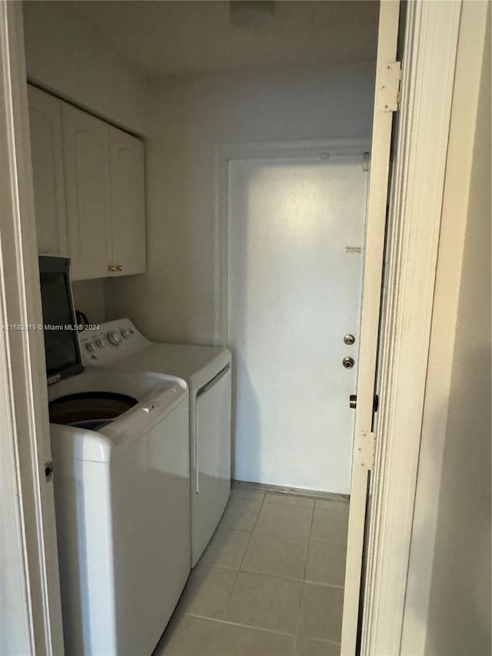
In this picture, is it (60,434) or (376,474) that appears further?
(60,434)

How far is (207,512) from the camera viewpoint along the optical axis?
2.22 m

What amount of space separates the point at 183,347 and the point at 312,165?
4.15 feet

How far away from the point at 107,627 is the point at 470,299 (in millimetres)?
1449

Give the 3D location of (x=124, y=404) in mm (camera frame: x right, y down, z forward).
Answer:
(-506, 316, 1794)

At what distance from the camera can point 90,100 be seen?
76.4 inches

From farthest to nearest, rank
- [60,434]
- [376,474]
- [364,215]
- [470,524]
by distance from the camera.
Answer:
1. [364,215]
2. [60,434]
3. [376,474]
4. [470,524]

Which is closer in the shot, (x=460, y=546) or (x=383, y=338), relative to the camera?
(x=460, y=546)

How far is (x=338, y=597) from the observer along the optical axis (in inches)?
76.6

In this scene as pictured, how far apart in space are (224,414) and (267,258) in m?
0.94

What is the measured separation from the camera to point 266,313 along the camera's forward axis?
8.59ft

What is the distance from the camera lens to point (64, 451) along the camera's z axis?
4.29ft

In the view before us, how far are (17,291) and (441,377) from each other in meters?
1.01

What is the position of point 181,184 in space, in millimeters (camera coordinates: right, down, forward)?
(-385, -847, 2561)

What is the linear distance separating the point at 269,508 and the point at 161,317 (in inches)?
52.7

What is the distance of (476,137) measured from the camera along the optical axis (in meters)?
0.77

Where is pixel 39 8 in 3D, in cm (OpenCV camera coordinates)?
(-79, -122, 164)

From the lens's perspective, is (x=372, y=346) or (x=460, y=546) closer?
(x=460, y=546)

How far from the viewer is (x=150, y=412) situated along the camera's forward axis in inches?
58.6

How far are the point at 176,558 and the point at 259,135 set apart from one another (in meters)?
2.17

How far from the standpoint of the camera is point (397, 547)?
94 cm

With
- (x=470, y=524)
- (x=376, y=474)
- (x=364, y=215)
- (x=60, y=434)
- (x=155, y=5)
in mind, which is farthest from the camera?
(x=364, y=215)

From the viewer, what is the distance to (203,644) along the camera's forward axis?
1.72 m
